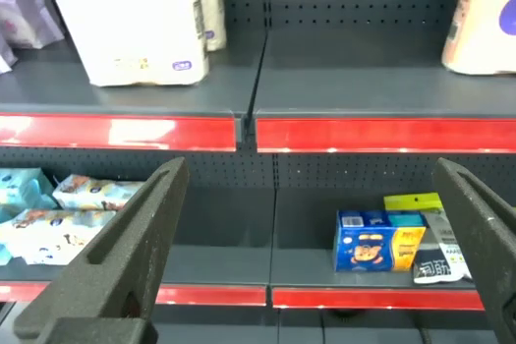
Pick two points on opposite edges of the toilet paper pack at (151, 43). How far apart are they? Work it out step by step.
Actual size ≈ 17.1 cm
Edges: (75, 43), (204, 43)
Size in pixels = 204 - 75 = 129 px
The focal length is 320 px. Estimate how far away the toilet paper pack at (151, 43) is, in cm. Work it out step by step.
Distance from the camera = focal length · actual size / size in pixels = 320 · 17.1 / 129 = 42.4 cm
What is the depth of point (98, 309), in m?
0.064
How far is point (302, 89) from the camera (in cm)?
42.6
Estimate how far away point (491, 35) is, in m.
0.413
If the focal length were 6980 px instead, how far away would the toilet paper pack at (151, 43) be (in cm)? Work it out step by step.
Distance from the camera = focal length · actual size / size in pixels = 6980 · 17.1 / 129 = 925.3 cm
